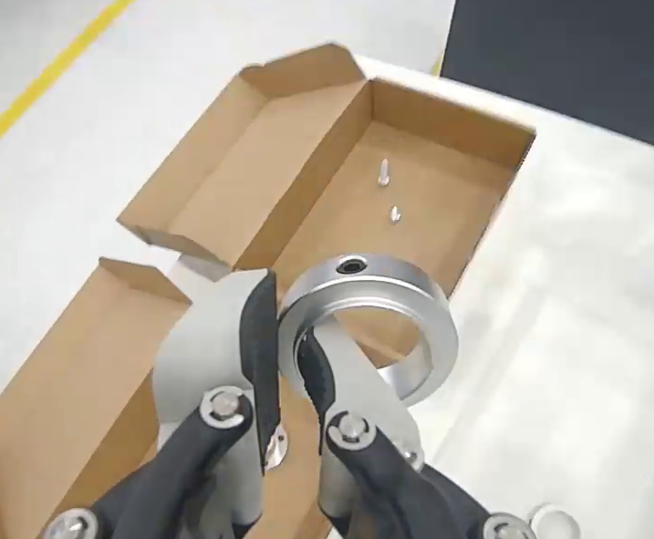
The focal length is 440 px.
the depth at the point at 638,252? about 0.529 m
What's the z-distance of the point at 498,77 from the camera? about 1.309 m
i need the depth for the point at 586,278 about 0.518 m
Which of these is closer to the viewer: the point at 186,399 or the point at 141,418? the point at 186,399
How much distance separates the camera from the point at 373,260? about 0.120 m
